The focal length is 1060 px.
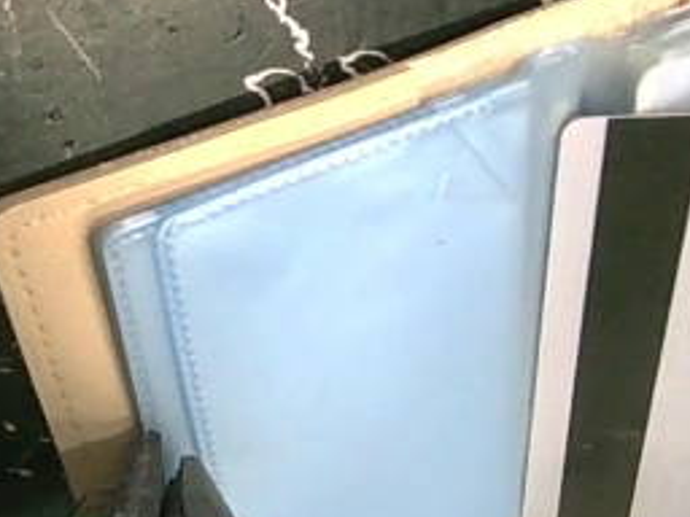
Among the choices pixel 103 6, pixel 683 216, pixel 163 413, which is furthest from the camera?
pixel 683 216

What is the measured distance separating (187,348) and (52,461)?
2.9 centimetres

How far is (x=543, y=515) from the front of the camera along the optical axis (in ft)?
0.638

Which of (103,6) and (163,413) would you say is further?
(163,413)

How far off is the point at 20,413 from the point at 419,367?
5.8 cm

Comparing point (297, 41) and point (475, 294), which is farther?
point (475, 294)

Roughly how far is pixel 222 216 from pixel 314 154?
0.014 meters

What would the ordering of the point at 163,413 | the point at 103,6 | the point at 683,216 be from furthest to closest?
the point at 683,216, the point at 163,413, the point at 103,6

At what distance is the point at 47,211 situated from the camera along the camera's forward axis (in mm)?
123

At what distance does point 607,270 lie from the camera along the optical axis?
0.538ft

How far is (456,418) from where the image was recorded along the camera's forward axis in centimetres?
16.9

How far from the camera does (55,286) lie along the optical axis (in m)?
0.127

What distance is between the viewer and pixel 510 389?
17.3 cm

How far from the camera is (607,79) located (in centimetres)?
15.1

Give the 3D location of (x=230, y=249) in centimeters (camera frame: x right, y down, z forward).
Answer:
(-1.4, -0.1, 13.2)

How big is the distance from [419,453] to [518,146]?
0.166ft

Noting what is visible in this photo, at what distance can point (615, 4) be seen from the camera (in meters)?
0.151

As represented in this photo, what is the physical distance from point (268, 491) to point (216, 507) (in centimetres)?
3.8

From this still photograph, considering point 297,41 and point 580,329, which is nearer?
point 297,41

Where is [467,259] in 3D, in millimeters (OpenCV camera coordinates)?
(17, 0, 153)

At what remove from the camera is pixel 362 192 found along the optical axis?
138 mm

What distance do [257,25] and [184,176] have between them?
2.0 centimetres

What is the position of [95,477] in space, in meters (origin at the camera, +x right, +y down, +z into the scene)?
(-0.035, 0.031, 0.143)
